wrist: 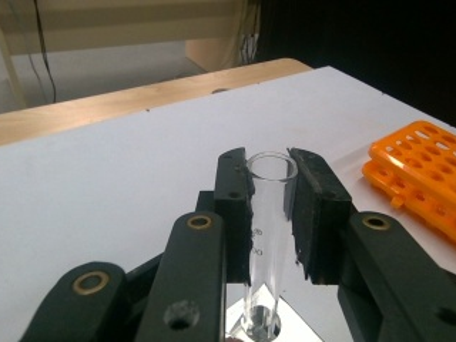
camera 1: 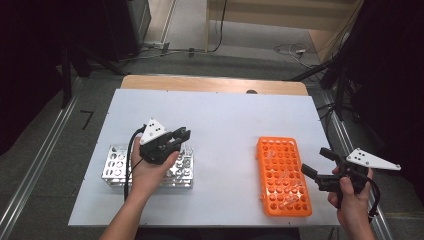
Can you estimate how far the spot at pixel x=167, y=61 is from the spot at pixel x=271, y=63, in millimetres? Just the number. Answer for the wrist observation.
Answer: 1701
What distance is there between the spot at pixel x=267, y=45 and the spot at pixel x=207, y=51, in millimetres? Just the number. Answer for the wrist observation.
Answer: 750
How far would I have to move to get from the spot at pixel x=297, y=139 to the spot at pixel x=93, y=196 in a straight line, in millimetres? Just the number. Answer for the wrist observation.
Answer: 250
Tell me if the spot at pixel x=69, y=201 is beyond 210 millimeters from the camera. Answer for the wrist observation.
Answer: yes
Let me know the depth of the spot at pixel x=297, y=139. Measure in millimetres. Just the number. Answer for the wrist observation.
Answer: 401
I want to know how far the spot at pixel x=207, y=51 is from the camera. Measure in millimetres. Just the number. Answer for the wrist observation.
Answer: 2082
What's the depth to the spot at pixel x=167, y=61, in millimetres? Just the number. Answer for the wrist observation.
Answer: 2182
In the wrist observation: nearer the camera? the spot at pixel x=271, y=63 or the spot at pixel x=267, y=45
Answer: spot at pixel x=271, y=63
